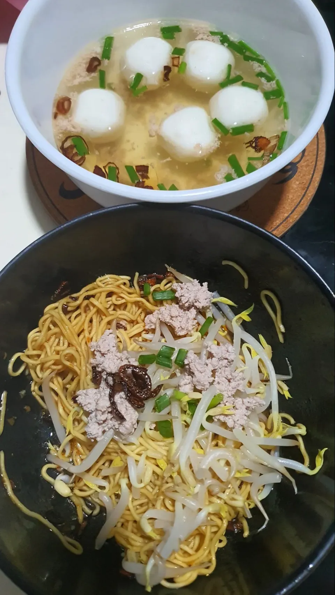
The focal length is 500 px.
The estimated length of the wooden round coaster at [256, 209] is 167 millimetres.
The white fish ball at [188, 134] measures 34 millimetres across.
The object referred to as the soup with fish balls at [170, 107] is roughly 136 millimetres long.
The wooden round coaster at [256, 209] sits 294 millimetres from the camera.
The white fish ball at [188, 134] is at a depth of 277 millimetres.
